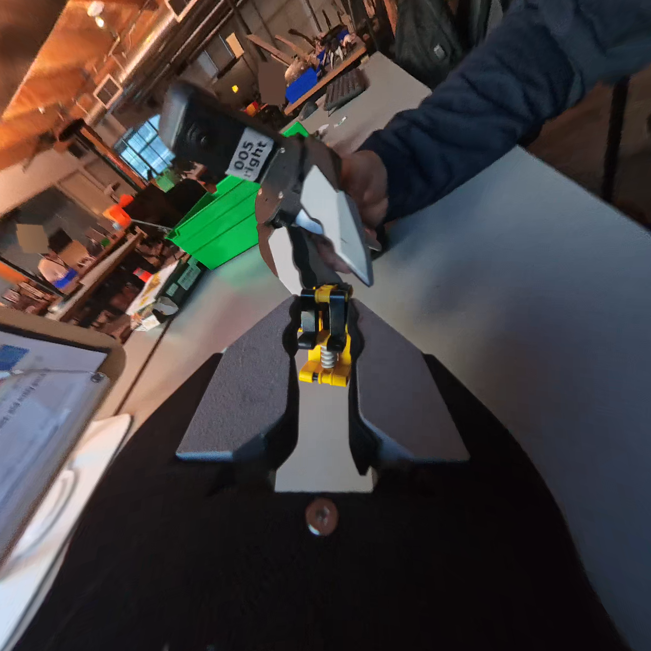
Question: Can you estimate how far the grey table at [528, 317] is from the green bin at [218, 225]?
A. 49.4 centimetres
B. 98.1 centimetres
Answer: A. 49.4 centimetres

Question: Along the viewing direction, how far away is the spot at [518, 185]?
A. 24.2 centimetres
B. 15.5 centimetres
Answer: A. 24.2 centimetres

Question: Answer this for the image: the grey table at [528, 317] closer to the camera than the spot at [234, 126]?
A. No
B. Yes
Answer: B. Yes

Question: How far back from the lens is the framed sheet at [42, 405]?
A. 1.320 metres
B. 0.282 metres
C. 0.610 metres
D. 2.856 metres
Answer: B. 0.282 metres

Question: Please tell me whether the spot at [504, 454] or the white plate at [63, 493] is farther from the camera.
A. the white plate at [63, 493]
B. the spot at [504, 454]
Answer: A. the white plate at [63, 493]

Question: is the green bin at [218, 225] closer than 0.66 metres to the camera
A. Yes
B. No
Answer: A. Yes

